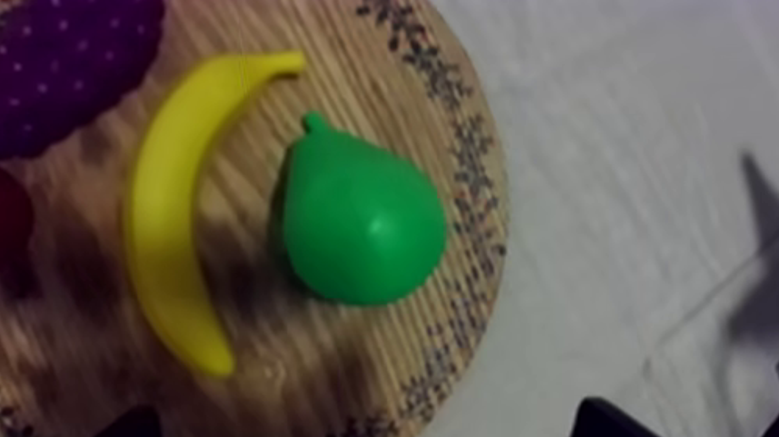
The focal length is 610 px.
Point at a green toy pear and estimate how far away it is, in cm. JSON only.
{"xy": [361, 225], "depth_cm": 23.8}
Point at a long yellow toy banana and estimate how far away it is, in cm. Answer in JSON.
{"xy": [175, 233], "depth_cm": 24.4}
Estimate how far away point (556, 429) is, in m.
0.33
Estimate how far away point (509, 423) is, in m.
0.32
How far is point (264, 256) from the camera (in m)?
0.29
